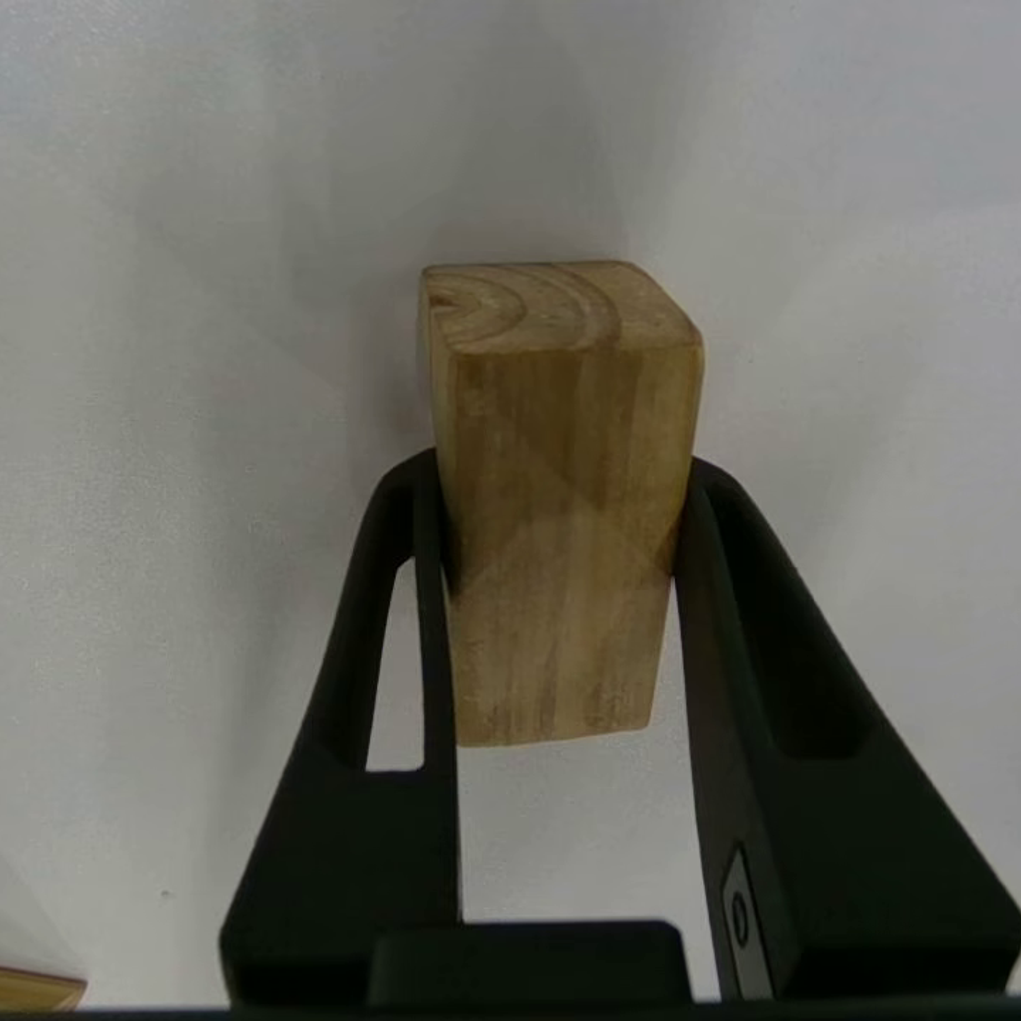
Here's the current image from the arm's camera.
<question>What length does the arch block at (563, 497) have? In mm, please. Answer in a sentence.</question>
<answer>It's 62 millimeters long.</answer>
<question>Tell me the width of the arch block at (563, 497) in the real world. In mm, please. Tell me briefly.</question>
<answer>Best guess: 27 millimeters.</answer>
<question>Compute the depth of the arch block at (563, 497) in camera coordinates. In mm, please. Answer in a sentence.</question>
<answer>I'd say 102 millimeters.</answer>
